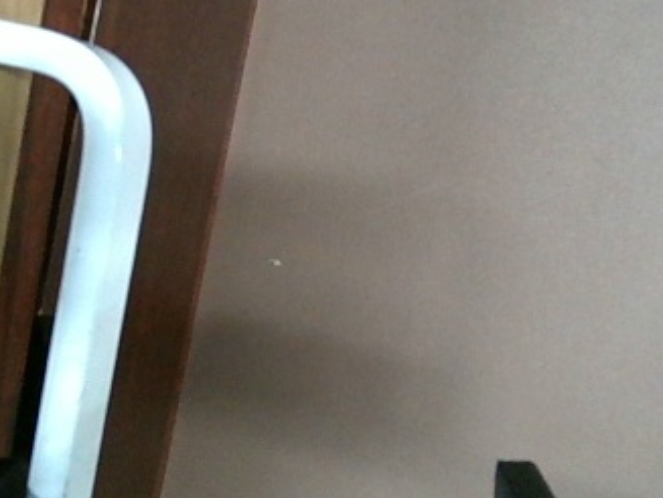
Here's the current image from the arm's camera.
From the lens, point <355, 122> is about 27.4cm away.
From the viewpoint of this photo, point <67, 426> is 13.4cm away.
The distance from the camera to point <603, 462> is 26.8cm.
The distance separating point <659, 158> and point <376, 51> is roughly 10.0cm.
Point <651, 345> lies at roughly 26.1cm from the camera.
